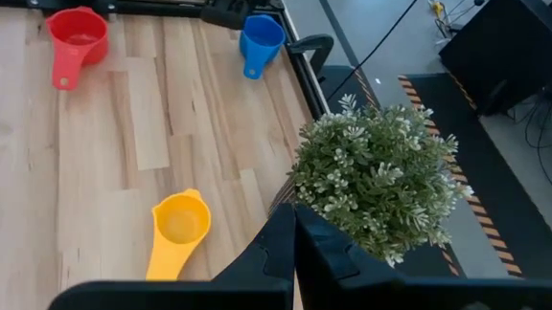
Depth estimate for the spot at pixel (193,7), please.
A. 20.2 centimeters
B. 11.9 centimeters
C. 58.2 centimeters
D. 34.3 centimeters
C
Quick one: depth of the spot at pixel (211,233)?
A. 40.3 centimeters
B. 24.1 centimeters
A
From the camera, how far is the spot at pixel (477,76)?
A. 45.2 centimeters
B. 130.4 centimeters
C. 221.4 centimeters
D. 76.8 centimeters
C
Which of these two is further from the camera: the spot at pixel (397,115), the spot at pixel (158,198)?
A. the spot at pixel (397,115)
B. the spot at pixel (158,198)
B
